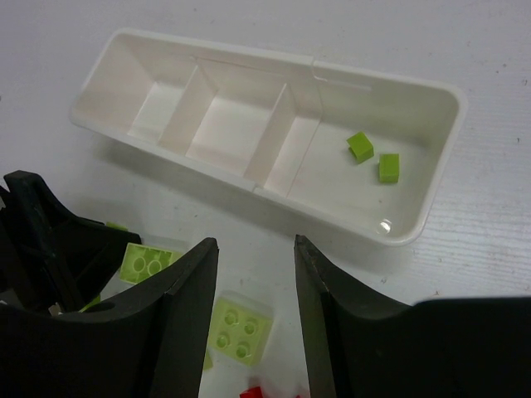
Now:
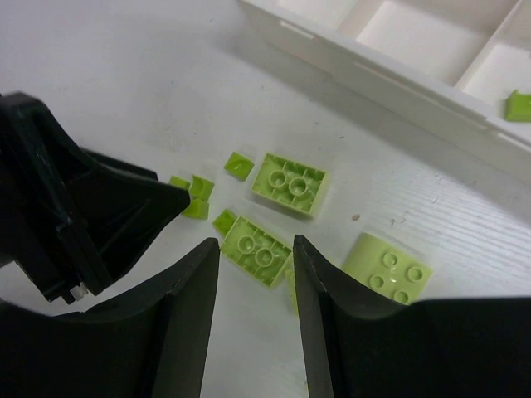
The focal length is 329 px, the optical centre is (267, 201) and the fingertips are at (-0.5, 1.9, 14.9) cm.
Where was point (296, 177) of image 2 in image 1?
[152, 260]
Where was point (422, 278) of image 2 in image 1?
[256, 330]
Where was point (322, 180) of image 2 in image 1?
[170, 259]
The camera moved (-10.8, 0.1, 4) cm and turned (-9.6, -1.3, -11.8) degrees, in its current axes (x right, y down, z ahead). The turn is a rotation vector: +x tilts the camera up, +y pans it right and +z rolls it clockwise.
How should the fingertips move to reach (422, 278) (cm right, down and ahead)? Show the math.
Same point in image 1: (256, 330)
Lens distortion: small
Corrected for the turn = (256, 330) rotated by (9.6, 1.3, 11.8) degrees = (244, 266)
Shift in x = 244 − 422 = -178 px
Pixels from centre = 244 − 267 = -23 px
Depth = (focal length × move right − pixels from centre × move ahead) / shift = (329 × (-10.8) − (-23) × 4) / (-178) = (-3553.2 − (-92)) / (-178) = -3461.2 / (-178) = 19.4 cm
Right of the camera ≈ 9.3 cm
Down from the camera ≈ 4.6 cm
From the fingertips = (right, down, depth) − fingertips = (9.3, 4.6, 19.4) − (-0.5, 1.9, 14.9) = (9.8, 2.7, 4.5) cm
Is that point where the fingertips would close? no
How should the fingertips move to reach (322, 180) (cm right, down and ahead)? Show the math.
Same point in image 1: (170, 259)
Lens distortion: small
Corrected for the turn = (170, 259) rotated by (9.6, 1.3, 11.8) degrees = (175, 184)
Shift in x = 175 − 322 = -147 px
Pixels from centre = 175 − 267 = -92 px
Depth = (focal length × move right − pixels from centre × move ahead) / shift = (329 × (-10.8) − (-92) × 4) / (-147) = (-3553.2 − (-368)) / (-147) = -3185.2 / (-147) = 21.7 cm
Right of the camera = (x − centre x) × depth / focal length = (322 − 267) × 21.7 / 329 = 3.6 cm
Down from the camera = (y − centre y) × depth / focal length = (180 − 201) × 21.7 / 329 = -1.4 cm
From the fingertips = (right, down, depth) − fingertips = (3.6, -1.4, 21.7) − (-0.5, 1.9, 14.9) = (4.1, -3.3, 6.8) cm
Is that point where the fingertips would close? no
